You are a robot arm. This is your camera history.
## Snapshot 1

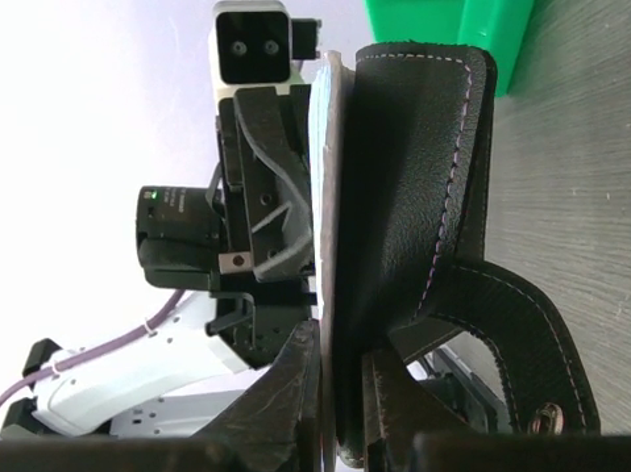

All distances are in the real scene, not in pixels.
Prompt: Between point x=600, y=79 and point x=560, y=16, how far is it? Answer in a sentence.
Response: In the real scene, point x=560, y=16 and point x=600, y=79 are separated by 2.1 inches, point to point.

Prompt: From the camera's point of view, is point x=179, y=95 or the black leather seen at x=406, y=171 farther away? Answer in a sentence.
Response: Of the black leather seen at x=406, y=171 and point x=179, y=95, the one with the larger depth is point x=179, y=95.

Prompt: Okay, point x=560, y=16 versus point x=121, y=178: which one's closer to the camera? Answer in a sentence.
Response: Of point x=560, y=16 and point x=121, y=178, nearest the camera position is point x=560, y=16.

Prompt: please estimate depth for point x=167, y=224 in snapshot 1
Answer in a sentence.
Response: Measured from the camera, point x=167, y=224 in snapshot 1 is 14.8 inches away.

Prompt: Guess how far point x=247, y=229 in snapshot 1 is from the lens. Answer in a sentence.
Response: Looking through the camera, point x=247, y=229 in snapshot 1 is about 12.4 inches away.

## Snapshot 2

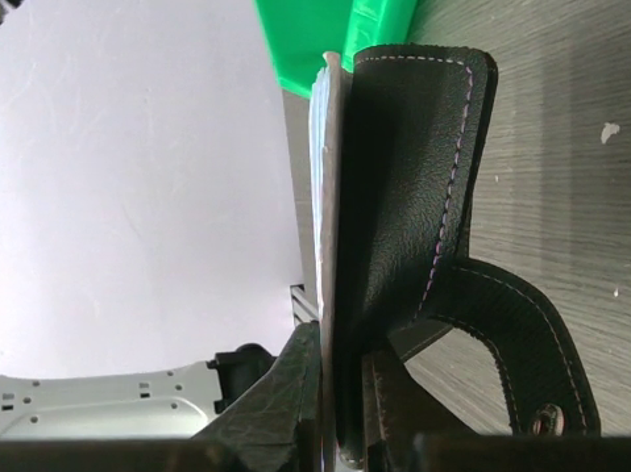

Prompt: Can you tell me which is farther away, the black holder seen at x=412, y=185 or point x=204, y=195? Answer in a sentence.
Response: In this photo, of the black holder seen at x=412, y=185 and point x=204, y=195, the more distant one is point x=204, y=195.

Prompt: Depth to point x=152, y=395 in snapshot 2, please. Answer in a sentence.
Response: The camera is separated from point x=152, y=395 in snapshot 2 by 19.6 inches.

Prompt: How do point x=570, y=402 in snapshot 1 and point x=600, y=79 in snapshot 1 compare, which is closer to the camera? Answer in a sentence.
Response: Of point x=570, y=402 in snapshot 1 and point x=600, y=79 in snapshot 1, the shallower in depth is point x=570, y=402 in snapshot 1.

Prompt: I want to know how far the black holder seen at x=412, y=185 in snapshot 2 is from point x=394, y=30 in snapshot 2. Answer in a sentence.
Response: The distance of the black holder seen at x=412, y=185 in snapshot 2 from point x=394, y=30 in snapshot 2 is about 10.3 inches.

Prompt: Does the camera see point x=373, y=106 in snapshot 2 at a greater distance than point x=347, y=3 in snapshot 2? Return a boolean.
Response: False

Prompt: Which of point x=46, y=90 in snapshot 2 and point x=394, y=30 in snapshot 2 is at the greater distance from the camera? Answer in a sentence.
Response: Between point x=46, y=90 in snapshot 2 and point x=394, y=30 in snapshot 2, the object deeper in the scene is point x=46, y=90 in snapshot 2.

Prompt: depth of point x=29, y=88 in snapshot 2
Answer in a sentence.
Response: Point x=29, y=88 in snapshot 2 has a depth from the camera of 29.6 inches.

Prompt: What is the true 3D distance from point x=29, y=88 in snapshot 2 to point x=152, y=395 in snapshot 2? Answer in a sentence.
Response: The actual distance between point x=29, y=88 in snapshot 2 and point x=152, y=395 in snapshot 2 is close to 18.3 inches.

